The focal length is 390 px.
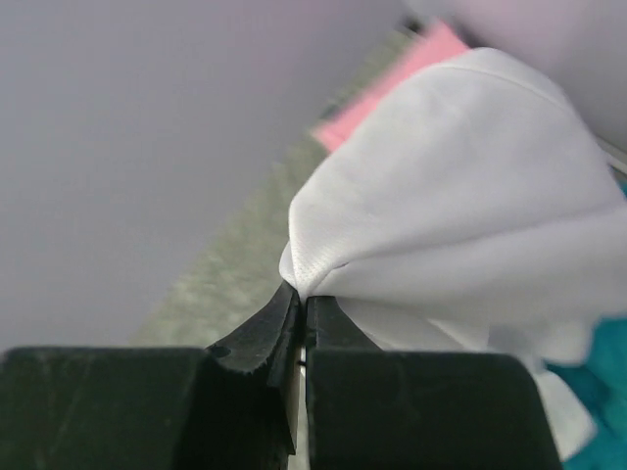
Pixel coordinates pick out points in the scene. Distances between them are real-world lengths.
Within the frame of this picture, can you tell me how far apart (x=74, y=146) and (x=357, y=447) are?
678 mm

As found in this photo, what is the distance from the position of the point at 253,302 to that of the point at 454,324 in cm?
57.3

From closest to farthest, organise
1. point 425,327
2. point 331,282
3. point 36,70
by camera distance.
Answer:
point 331,282 < point 425,327 < point 36,70

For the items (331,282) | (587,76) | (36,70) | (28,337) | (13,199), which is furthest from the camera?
(28,337)

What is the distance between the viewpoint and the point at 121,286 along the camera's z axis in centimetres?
81.5

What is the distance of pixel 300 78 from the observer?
67.2cm

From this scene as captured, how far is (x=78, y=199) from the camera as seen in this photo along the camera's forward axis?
636 millimetres

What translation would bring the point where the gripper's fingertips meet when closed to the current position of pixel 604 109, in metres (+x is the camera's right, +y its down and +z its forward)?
(0.307, -0.150, 0.256)

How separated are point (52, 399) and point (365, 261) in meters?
0.111

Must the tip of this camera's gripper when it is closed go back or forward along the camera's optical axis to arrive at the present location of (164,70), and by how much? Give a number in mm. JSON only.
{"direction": "forward", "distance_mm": 410}

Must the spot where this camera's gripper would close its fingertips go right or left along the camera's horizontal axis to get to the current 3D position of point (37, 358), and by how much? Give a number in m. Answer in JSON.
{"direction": "left", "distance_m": 0.020}

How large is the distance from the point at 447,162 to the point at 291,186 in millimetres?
569

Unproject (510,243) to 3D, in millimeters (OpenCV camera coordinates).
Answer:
(73, 4, 148)

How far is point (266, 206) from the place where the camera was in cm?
74.1

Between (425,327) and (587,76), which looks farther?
(587,76)

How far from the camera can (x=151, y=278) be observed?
83.8cm

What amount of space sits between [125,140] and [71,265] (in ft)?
0.945

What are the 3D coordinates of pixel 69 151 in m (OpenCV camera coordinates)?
(-0.381, -0.124, 0.575)

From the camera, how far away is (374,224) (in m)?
0.144

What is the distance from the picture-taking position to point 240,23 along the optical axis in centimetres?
56.3

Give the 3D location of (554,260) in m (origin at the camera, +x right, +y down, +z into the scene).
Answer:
(0.093, 0.011, 0.152)

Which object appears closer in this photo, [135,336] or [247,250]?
[247,250]

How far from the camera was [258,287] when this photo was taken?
2.290 ft

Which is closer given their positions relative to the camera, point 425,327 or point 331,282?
point 331,282

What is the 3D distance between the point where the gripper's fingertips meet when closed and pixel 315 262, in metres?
0.018

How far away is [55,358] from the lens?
34mm

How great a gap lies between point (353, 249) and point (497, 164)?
0.075m
